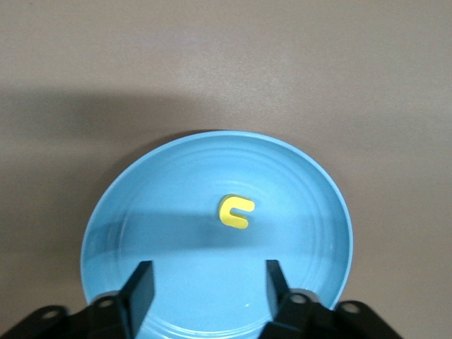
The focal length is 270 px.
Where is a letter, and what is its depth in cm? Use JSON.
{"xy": [225, 210], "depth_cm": 19.9}
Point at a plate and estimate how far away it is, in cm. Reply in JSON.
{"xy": [141, 212], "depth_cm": 19.7}
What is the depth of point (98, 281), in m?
0.192
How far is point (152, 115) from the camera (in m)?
0.189
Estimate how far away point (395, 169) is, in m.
0.226
